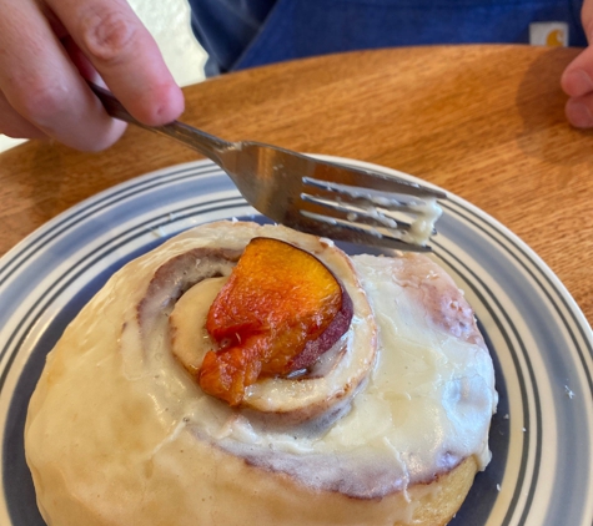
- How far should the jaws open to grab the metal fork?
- The metal fork: about 2.4 centimetres.
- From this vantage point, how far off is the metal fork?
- Somewhere near 28.8 centimetres.
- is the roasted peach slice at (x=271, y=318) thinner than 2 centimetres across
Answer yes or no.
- No
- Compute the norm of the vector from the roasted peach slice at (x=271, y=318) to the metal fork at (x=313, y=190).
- They're about 5.9 centimetres apart.
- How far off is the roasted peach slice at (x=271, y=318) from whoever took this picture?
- Around 24.8 centimetres.
